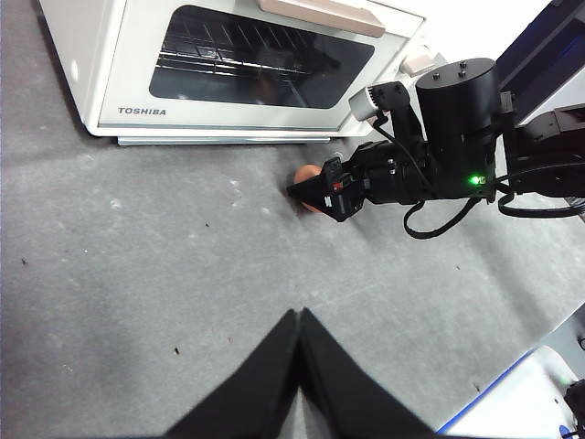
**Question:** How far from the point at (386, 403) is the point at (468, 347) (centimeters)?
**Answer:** 45.6 cm

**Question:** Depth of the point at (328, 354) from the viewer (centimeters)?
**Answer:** 9.0 cm

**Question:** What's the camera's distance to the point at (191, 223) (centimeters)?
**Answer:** 38.2 cm

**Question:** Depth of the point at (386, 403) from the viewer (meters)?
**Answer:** 0.071 m

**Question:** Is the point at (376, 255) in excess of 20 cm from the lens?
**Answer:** yep

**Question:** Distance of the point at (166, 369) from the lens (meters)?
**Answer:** 0.298 m

